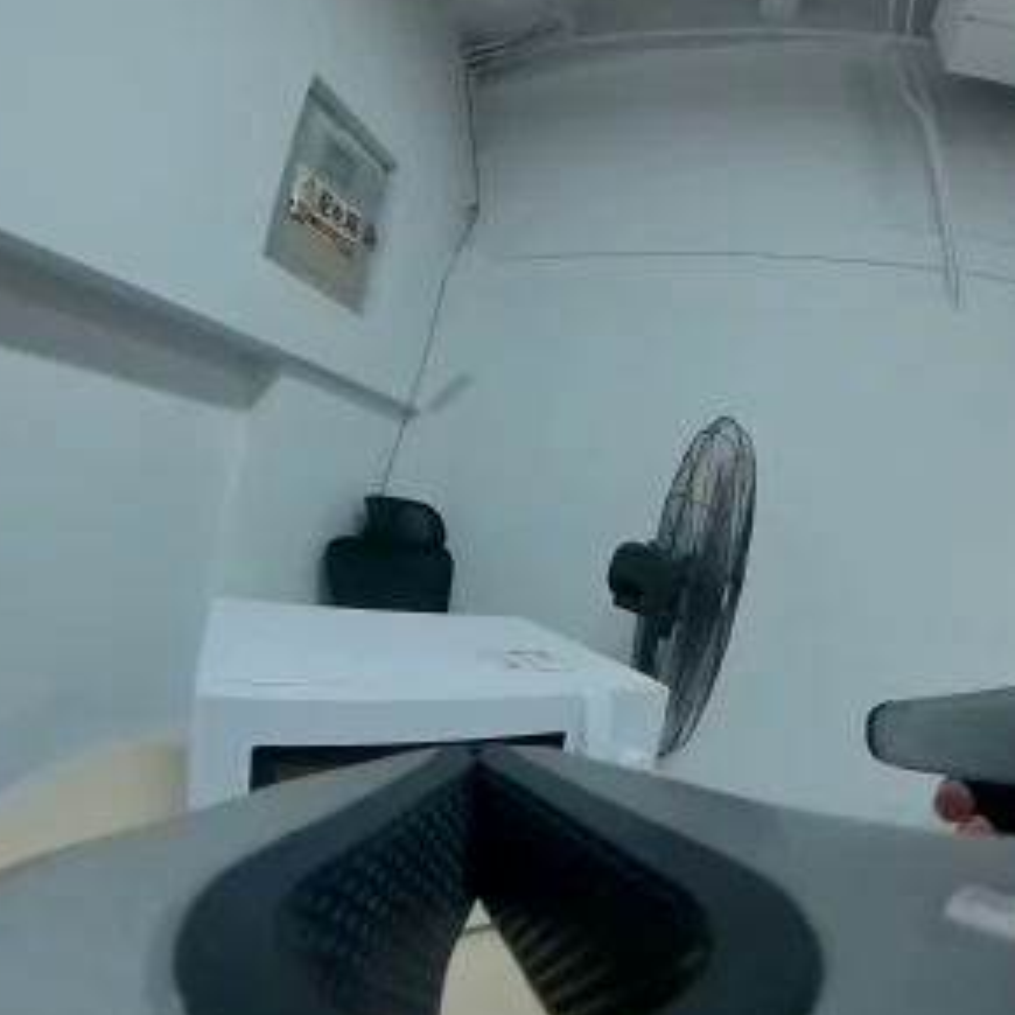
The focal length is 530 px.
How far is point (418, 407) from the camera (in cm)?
196.5
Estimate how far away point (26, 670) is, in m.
0.876
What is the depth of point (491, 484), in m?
1.844
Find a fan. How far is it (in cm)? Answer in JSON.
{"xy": [677, 582], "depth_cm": 114.4}
